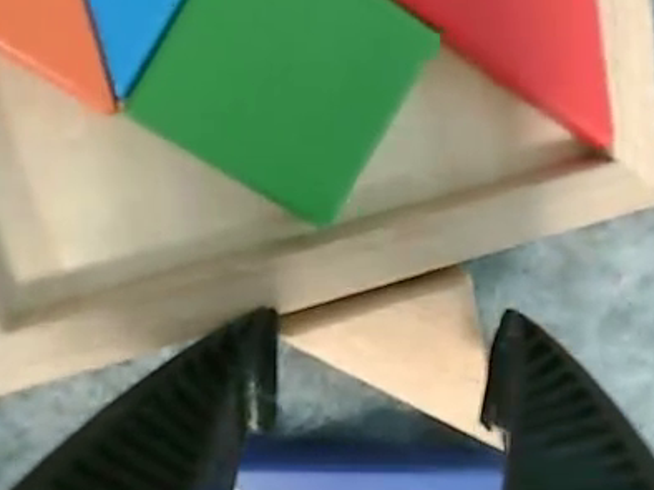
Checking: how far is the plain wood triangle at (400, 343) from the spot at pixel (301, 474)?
The plain wood triangle at (400, 343) and the spot at pixel (301, 474) are 0.030 m apart.
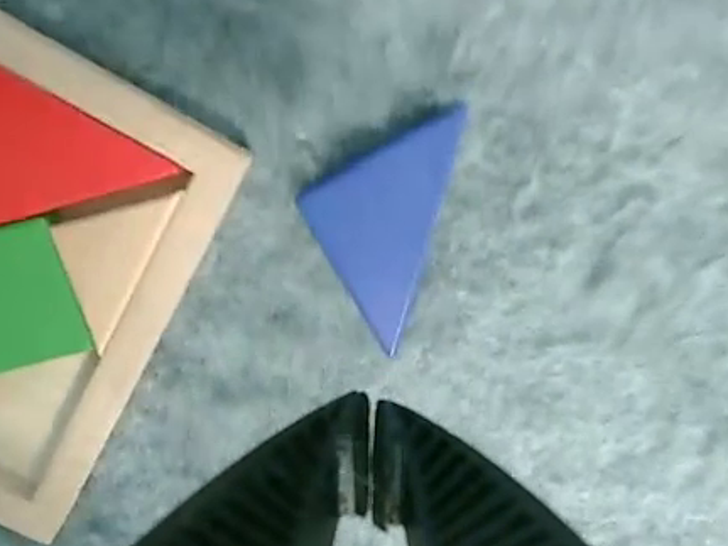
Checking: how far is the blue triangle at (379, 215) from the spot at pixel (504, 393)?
The blue triangle at (379, 215) and the spot at pixel (504, 393) are 0.060 m apart.
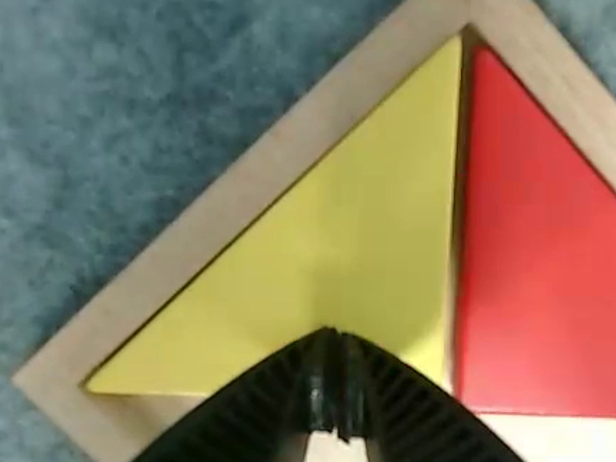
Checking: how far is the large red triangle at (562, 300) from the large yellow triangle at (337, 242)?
The large red triangle at (562, 300) and the large yellow triangle at (337, 242) are 0.043 m apart.
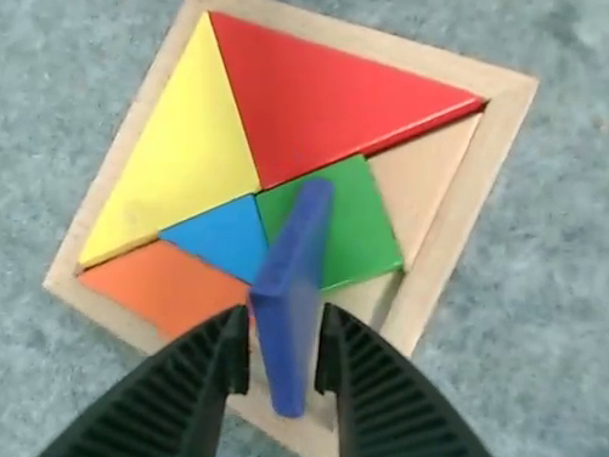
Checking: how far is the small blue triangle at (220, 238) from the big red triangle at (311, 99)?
The small blue triangle at (220, 238) and the big red triangle at (311, 99) are 0.052 m apart.
